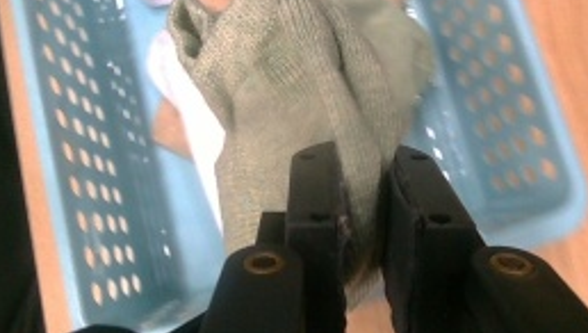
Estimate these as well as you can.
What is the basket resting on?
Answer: A wooden-looking surface.
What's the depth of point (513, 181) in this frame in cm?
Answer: 24.2 cm
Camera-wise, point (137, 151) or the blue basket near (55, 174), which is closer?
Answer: The blue basket near (55, 174)
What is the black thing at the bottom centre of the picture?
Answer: It is a two-fingered gripper.
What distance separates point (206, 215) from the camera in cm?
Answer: 27.4 cm
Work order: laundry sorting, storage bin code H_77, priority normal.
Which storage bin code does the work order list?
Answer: The work order lists storage bin code H_77.
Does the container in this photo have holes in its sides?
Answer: Yes, it does.
